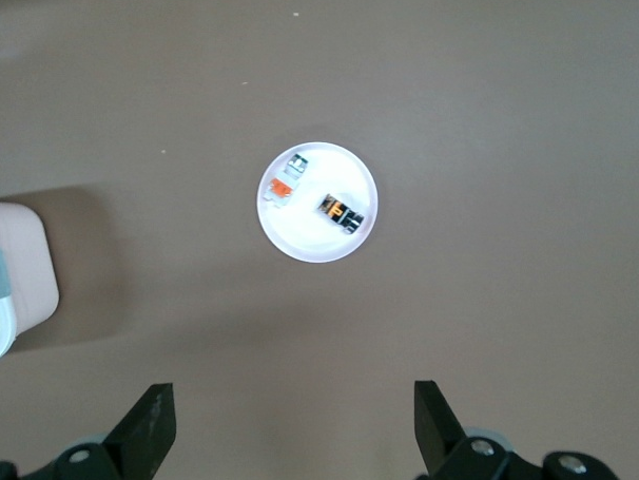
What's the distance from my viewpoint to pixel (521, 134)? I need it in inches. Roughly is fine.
about 25 in
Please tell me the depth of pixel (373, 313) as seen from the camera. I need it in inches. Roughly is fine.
about 26 in
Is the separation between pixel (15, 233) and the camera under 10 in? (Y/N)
N
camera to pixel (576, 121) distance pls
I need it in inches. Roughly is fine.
about 24 in
